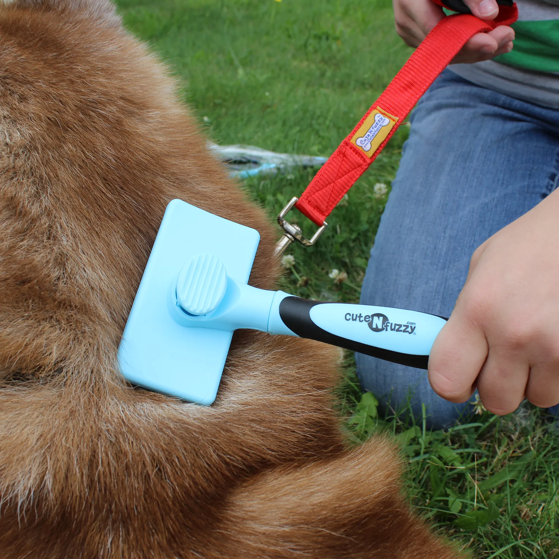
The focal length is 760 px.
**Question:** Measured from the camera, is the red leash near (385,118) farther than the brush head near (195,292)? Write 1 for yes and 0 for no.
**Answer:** 1

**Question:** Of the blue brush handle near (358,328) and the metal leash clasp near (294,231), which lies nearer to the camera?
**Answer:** The blue brush handle

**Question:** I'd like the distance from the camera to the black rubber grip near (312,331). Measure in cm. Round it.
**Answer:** Approximately 41 centimetres

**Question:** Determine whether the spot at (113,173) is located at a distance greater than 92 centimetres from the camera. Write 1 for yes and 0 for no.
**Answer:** 0

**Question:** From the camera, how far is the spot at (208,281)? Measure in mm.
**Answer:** Approximately 404 millimetres

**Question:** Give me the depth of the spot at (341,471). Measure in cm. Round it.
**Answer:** Approximately 41 centimetres

